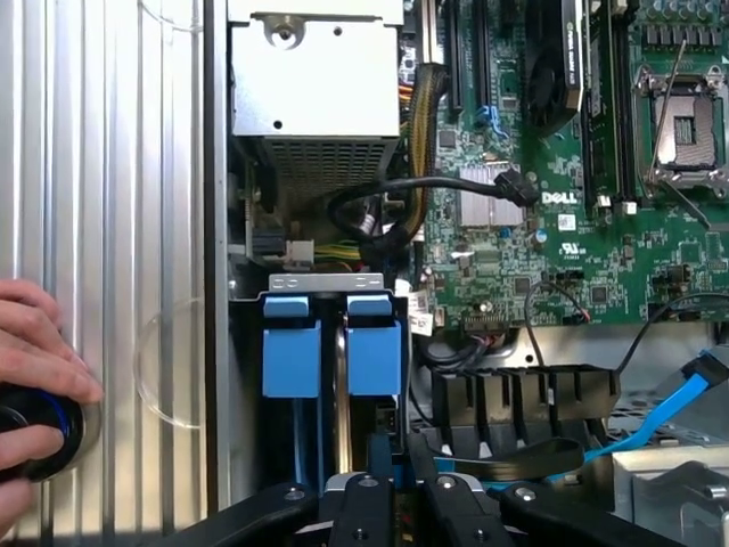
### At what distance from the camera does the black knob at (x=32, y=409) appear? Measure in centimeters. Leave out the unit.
26.9

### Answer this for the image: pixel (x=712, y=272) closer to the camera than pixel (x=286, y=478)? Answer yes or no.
No.

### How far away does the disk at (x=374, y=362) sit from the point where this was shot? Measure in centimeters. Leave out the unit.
17.4

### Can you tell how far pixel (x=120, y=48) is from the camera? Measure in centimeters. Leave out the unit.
33.1

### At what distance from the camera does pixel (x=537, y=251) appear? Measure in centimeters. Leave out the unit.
32.3

